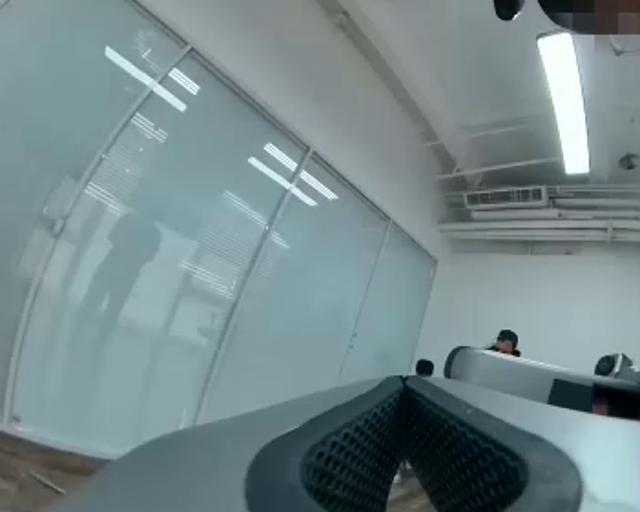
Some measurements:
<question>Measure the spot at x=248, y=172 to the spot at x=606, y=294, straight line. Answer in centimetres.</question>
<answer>~295.4 centimetres</answer>
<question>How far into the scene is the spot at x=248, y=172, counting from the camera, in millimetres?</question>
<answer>~1561 millimetres</answer>
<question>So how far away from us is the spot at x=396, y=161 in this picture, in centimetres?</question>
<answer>~225.4 centimetres</answer>
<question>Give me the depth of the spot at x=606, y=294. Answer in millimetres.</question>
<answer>~1564 millimetres</answer>
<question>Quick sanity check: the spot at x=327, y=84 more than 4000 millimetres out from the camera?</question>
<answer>nope</answer>
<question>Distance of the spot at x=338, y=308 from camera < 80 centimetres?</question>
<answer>nope</answer>
